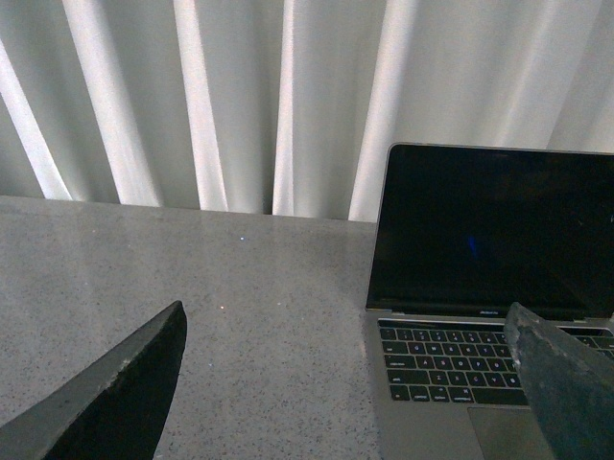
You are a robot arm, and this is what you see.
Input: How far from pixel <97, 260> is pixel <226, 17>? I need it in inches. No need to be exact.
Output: 15 inches
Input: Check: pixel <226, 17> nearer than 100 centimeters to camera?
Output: yes
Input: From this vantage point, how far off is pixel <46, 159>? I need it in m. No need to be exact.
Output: 0.63 meters
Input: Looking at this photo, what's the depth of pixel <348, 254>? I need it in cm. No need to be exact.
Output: 57 centimeters
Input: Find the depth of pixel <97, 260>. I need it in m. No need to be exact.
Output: 0.54 meters
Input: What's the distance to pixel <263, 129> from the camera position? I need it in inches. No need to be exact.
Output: 24 inches
